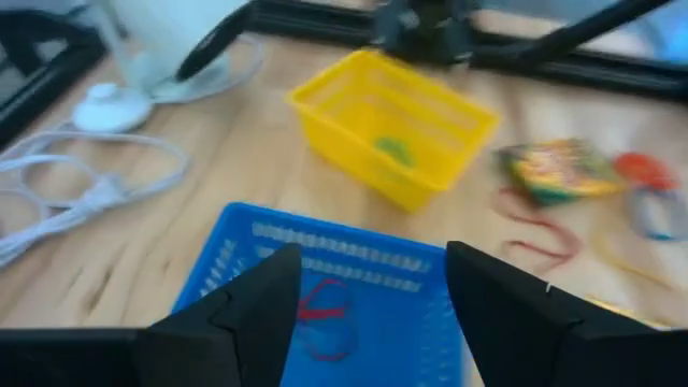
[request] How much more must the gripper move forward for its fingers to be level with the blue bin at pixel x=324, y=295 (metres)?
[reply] 0.113 metres
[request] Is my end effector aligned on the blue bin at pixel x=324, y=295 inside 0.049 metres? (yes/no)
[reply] no
